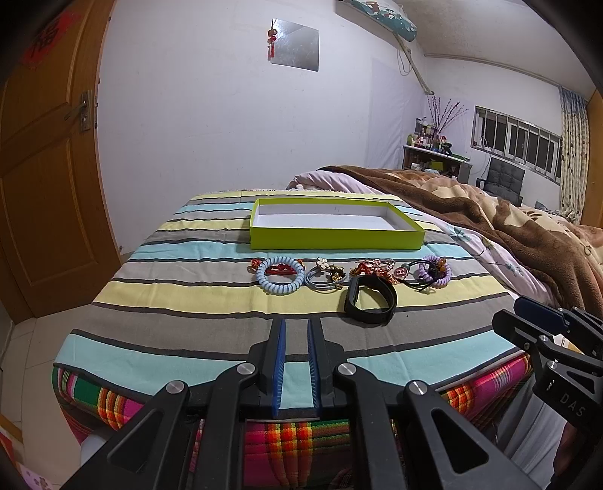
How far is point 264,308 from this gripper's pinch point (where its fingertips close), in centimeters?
10.5

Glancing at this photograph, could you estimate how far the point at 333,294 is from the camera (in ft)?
0.827

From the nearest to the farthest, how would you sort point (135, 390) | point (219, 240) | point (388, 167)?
point (135, 390) → point (219, 240) → point (388, 167)

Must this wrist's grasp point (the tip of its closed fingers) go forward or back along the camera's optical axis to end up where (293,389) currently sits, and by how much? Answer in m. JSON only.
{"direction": "forward", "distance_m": 0.021}

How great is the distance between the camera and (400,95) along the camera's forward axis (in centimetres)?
180.5

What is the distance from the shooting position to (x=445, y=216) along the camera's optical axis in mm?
692

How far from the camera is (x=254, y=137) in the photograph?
4.314ft

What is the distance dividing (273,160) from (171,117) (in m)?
0.749

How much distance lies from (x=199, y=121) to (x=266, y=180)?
2.056 ft

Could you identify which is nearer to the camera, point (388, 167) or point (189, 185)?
point (189, 185)

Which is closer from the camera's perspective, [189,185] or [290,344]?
[290,344]

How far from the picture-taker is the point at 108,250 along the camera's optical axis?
0.800m

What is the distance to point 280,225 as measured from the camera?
15.86 inches

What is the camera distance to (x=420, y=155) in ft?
7.367

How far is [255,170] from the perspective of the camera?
144.1cm

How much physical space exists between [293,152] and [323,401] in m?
1.683

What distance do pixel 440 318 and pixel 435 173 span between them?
2.485 metres

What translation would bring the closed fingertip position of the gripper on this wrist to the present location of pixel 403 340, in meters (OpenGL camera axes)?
(0.098, -0.038, -0.062)

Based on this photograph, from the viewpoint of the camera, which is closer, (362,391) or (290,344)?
(362,391)

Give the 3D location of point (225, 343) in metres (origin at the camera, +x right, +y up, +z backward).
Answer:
(-0.063, -0.070, -0.185)

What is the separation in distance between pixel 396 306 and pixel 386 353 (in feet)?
0.231

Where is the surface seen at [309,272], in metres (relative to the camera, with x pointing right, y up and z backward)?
(0.013, -0.011, -0.281)

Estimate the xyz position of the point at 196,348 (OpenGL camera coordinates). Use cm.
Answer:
(-8.8, -7.3, -17.7)

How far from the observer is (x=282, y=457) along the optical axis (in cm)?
11.4

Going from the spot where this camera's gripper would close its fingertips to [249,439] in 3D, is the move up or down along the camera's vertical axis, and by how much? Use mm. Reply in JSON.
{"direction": "down", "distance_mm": 80}

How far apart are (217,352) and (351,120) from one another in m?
2.020

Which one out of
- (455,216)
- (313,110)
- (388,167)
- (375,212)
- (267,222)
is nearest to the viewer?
(267,222)
